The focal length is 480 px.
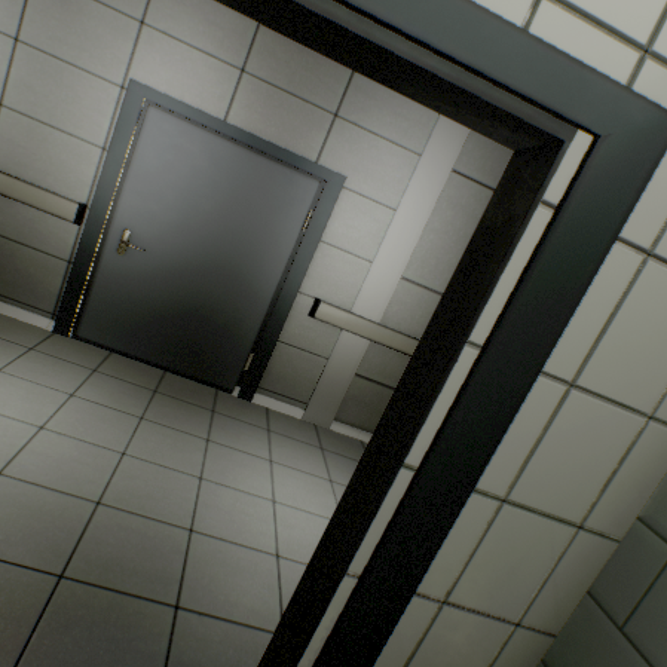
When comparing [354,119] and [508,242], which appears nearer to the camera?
[508,242]

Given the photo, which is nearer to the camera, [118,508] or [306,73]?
[118,508]

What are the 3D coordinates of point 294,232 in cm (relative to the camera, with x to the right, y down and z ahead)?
(-35, -87, 409)

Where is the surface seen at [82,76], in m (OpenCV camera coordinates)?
(-1.95, -1.99, 3.52)

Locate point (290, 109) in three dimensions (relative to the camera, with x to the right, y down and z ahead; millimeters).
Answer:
(-368, -1819, 3846)

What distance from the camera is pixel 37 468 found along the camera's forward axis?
2.37 metres

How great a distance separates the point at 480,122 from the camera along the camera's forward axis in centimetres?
111

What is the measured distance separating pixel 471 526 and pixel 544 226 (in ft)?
2.48

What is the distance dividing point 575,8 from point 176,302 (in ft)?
12.0

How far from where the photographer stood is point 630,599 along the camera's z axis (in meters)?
1.26

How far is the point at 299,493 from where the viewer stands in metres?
3.31

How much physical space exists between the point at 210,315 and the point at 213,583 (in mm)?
2419

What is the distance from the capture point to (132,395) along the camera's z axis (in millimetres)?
3540

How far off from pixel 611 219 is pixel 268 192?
3257 millimetres

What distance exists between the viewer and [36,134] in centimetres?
356

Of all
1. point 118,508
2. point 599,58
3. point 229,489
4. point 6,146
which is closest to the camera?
point 599,58

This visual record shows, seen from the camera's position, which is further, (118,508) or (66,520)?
(118,508)

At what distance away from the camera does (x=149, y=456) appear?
2914 millimetres

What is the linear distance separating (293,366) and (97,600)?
2757mm

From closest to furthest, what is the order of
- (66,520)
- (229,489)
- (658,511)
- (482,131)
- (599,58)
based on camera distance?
1. (599,58)
2. (482,131)
3. (658,511)
4. (66,520)
5. (229,489)

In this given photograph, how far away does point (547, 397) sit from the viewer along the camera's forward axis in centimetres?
119

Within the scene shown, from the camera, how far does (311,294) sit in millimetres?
4284

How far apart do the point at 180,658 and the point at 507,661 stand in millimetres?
1205
